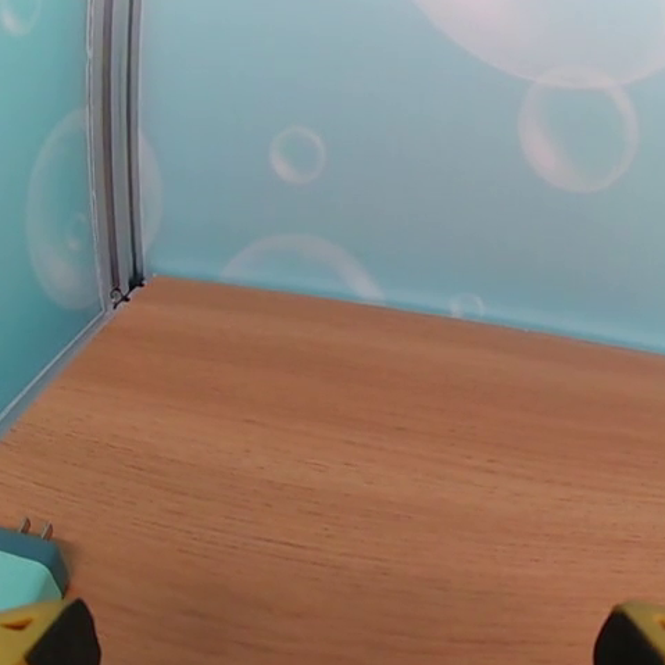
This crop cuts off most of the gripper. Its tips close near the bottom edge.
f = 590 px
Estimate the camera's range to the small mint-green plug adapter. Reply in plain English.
Approximately 19.5 cm.
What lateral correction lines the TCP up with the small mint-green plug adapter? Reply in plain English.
Just about 14.4 cm left.
